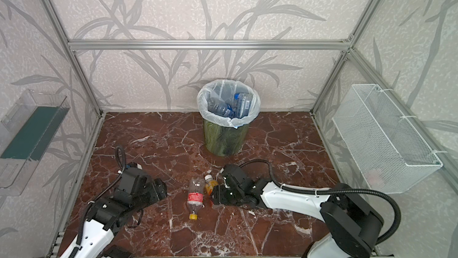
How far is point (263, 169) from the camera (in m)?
1.013
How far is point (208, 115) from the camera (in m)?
0.861
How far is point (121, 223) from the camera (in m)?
0.535
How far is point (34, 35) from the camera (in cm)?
80.5
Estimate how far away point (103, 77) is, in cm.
111.6
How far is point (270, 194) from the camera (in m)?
0.605
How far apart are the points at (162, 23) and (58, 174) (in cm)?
75.1
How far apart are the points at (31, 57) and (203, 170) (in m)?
0.775
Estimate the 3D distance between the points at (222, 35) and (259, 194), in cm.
67.7
